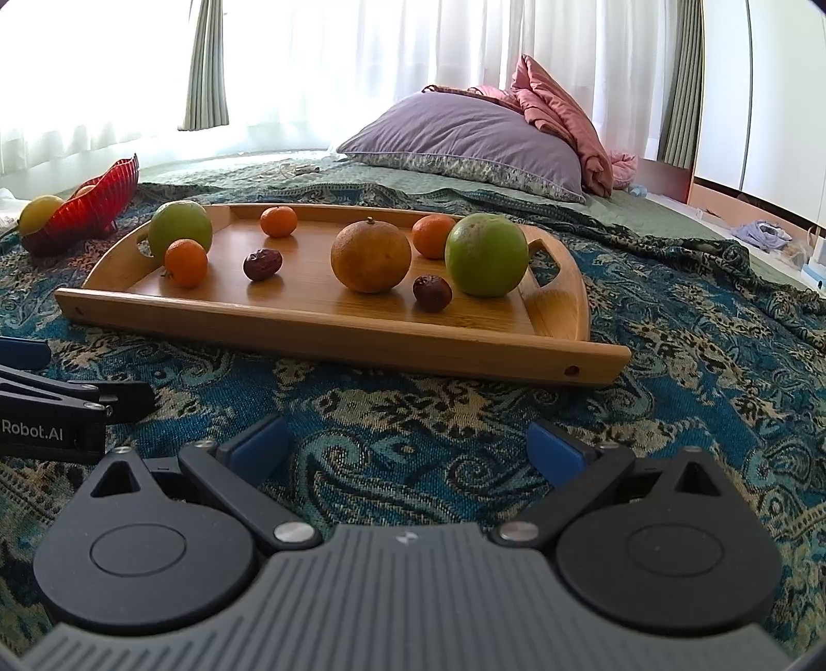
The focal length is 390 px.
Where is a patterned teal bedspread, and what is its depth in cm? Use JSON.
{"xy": [727, 369], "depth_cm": 20.6}
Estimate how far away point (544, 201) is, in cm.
77.1
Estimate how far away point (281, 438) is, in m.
0.123
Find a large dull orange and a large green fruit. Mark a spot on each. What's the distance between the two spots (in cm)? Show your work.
Large dull orange: pixel (371, 257), depth ≈ 23.0 cm
Large green fruit: pixel (486, 250), depth ≈ 23.7 cm
Gap across the image ≈ 7.2 cm
Depth gap = 23.7 - 23.0 = 0.7 cm
Distance = √(gap across the image² + depth gap²) = √(7.2² + 0.7²) = 7.2 cm
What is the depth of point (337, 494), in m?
0.127
